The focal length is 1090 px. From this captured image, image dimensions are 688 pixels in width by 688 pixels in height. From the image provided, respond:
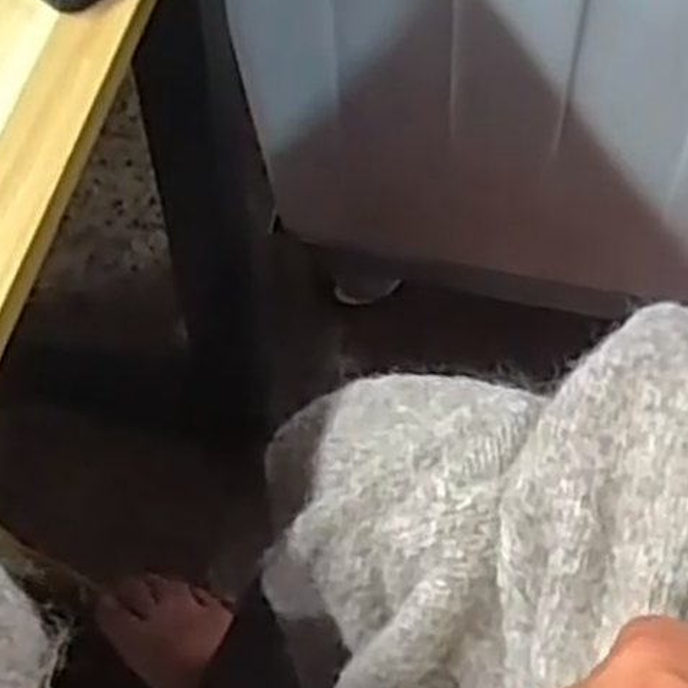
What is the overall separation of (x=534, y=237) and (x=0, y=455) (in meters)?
0.538

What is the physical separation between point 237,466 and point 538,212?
396 millimetres

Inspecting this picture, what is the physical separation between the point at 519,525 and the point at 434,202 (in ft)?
1.784

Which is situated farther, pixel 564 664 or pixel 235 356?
pixel 235 356

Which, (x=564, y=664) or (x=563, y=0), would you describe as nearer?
(x=564, y=664)

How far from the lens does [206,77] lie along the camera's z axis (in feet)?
2.171

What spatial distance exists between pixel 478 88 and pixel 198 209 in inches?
8.63

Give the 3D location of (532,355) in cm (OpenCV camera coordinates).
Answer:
(19.6, 1.1, 112.7)

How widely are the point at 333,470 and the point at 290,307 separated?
0.684 meters

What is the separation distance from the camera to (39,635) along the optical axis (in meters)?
0.337

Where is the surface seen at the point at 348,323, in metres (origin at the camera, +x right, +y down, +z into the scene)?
(0.005, -0.022, 1.156)

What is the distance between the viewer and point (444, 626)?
0.418m

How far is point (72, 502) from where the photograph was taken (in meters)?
1.040

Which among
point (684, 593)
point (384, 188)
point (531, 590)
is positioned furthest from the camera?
point (384, 188)

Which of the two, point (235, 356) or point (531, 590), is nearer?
point (531, 590)

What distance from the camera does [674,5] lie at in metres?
0.672

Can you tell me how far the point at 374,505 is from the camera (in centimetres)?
45.3

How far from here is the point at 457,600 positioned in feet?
1.359

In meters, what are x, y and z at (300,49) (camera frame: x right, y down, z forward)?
(-0.031, -0.215, 0.783)

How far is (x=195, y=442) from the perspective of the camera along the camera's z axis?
1.077 meters

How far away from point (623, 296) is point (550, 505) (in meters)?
0.618

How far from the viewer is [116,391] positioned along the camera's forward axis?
107.7 cm

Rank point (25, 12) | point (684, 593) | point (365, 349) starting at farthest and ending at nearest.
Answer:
1. point (365, 349)
2. point (25, 12)
3. point (684, 593)
